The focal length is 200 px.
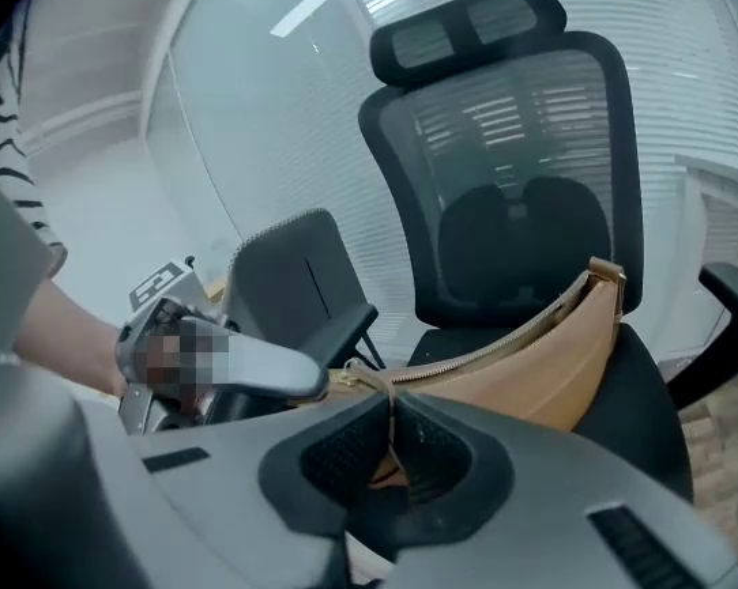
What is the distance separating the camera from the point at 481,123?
10.04 inches

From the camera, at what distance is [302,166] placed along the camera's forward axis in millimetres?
634

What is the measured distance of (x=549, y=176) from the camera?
0.22m

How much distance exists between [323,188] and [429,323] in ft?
1.82

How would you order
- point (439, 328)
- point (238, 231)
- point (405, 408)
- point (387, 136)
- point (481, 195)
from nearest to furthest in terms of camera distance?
point (405, 408) → point (481, 195) → point (387, 136) → point (439, 328) → point (238, 231)

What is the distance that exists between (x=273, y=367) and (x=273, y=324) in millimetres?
336

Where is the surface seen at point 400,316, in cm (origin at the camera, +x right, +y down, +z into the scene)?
(12.9, 8.9, 82.1)

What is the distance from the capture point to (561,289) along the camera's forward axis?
28.5 centimetres

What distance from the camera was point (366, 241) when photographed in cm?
69.5

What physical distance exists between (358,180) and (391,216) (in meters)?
0.15

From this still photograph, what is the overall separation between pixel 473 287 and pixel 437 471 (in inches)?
14.50

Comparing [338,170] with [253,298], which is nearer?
[253,298]

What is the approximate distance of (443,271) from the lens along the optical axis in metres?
0.39

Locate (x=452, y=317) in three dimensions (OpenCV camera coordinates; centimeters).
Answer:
(19.0, 5.4, 44.3)

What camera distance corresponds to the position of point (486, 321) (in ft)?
1.34

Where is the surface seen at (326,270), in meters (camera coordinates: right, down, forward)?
(-0.109, -0.061, 0.517)

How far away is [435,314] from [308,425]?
0.43m

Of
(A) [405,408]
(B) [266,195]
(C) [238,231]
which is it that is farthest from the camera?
(C) [238,231]

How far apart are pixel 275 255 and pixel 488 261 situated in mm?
404

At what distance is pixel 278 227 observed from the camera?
38.0 centimetres

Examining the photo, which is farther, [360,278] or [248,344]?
[360,278]

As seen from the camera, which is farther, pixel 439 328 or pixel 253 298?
pixel 439 328

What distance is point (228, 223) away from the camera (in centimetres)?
106.9
